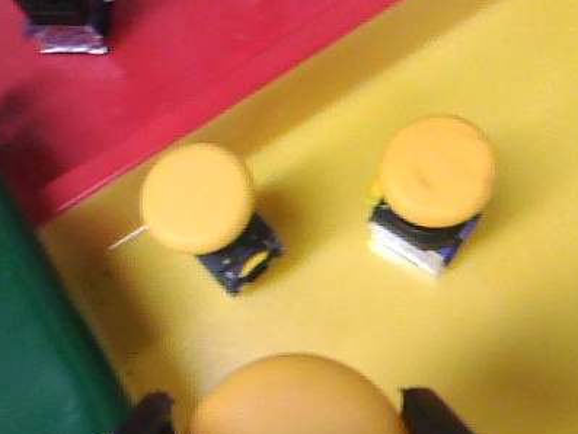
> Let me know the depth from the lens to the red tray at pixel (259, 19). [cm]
approximately 33.7 centimeters
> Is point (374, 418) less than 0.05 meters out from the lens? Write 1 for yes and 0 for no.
0
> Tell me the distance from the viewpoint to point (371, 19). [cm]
approximately 29.9 centimeters
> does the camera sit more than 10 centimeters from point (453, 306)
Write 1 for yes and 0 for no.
1
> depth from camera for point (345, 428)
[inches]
approximately 3.8 inches
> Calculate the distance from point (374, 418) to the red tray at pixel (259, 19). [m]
approximately 0.267 meters
